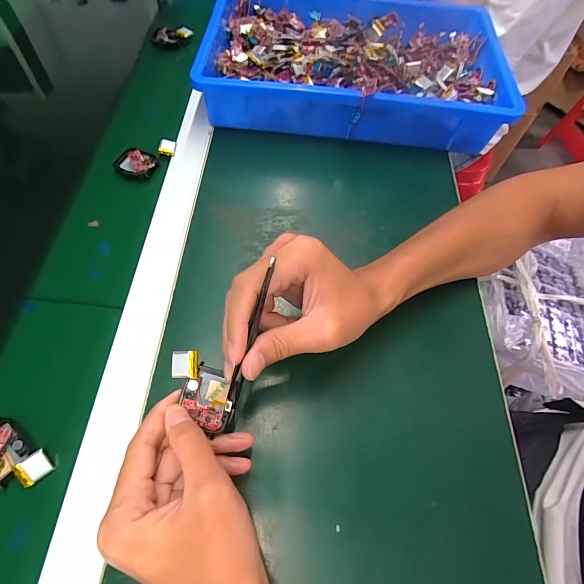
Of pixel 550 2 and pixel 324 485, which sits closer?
pixel 324 485

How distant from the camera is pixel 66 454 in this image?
9.76 inches

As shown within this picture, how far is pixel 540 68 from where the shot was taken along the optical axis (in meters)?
0.734

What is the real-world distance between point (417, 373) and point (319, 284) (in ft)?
0.472

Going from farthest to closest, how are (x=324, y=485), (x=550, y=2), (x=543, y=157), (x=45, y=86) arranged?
(x=45, y=86) → (x=543, y=157) → (x=550, y=2) → (x=324, y=485)

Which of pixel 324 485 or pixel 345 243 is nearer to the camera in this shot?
pixel 324 485

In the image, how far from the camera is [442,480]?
264 millimetres

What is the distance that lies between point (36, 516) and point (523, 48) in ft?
2.995

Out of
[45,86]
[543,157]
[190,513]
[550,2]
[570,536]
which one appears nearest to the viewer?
[190,513]

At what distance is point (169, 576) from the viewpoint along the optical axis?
16.7cm

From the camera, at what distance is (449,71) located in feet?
1.549

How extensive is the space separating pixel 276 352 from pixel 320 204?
23.0cm

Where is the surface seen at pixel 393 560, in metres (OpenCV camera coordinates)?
(0.069, 0.185, 0.233)

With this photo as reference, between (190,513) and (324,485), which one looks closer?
(190,513)

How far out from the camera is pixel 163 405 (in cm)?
22.6

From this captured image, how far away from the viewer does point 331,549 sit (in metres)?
0.232

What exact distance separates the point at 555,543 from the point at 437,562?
0.190m

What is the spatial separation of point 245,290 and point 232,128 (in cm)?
32.0

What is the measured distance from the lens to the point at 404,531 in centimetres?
24.3

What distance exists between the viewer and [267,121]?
17.40 inches

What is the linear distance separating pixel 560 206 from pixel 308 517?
0.350 meters

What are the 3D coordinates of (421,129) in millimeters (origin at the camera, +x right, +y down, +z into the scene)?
(150, -190, 441)

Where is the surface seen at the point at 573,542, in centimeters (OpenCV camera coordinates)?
(26.2, 23.5, 33.1)
